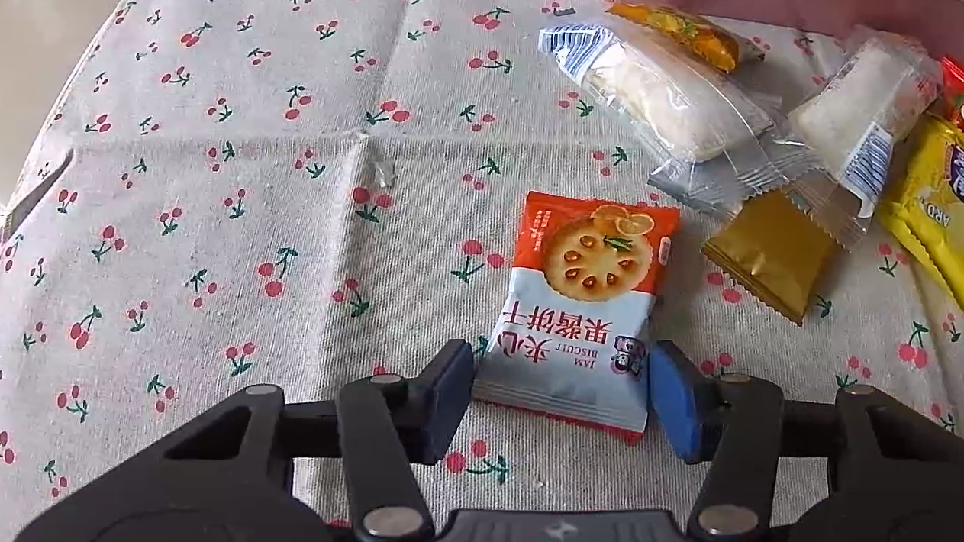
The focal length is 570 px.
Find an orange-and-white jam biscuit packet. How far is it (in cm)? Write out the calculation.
Pixel: (581, 311)
Endpoints: (558, 418), (592, 199)
Apparent size = √((592 - 558)² + (418 - 199)²) = 222 px
True size ≈ 6.4 cm
Distance = focal length · true size / apparent size = 570 · 6.4 / 222 = 16.4 cm
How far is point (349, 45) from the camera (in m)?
0.230
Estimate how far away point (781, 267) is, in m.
0.173
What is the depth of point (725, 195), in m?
0.183
